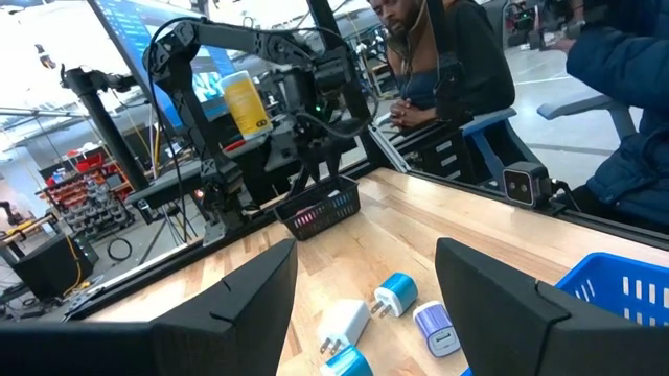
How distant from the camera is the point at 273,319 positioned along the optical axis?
78mm

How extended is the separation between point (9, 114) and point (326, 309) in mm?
4667

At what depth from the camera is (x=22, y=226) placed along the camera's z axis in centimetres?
356.8

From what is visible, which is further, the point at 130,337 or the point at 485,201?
the point at 485,201

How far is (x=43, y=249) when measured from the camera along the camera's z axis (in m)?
3.36

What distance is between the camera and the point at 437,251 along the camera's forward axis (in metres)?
0.10

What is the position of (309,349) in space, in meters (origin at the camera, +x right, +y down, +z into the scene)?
(-0.028, 0.162, 0.345)

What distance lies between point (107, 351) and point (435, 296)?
0.35 meters

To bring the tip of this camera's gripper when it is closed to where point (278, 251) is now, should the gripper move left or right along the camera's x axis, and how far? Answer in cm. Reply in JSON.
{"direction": "left", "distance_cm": 2.6}

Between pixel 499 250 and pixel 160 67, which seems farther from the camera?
pixel 160 67

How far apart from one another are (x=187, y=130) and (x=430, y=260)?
1.754ft

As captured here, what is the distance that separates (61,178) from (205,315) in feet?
15.71

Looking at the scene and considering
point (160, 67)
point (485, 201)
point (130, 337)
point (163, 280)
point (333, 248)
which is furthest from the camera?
point (163, 280)

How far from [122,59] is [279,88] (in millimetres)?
574

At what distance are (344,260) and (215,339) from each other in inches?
17.32

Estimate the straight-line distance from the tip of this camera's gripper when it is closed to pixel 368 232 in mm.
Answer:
426

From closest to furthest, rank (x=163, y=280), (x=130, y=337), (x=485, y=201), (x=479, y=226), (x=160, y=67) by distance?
(x=130, y=337) < (x=479, y=226) < (x=485, y=201) < (x=160, y=67) < (x=163, y=280)

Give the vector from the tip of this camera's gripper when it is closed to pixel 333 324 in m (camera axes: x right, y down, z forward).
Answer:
(-0.014, 0.113, 0.227)

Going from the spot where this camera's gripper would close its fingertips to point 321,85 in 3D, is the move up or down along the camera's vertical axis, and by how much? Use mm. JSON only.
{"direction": "up", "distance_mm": 203}

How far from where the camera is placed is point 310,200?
67.7cm

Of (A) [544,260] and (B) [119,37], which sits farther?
(B) [119,37]

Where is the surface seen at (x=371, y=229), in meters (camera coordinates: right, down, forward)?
(0.054, 0.060, 0.536)

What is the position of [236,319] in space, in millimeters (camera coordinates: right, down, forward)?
(-18, 22, 59)

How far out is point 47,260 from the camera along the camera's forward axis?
3.39m

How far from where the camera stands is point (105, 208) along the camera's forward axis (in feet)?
12.89

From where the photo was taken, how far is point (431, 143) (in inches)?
32.43

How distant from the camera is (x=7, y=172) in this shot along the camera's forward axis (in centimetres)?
353.8
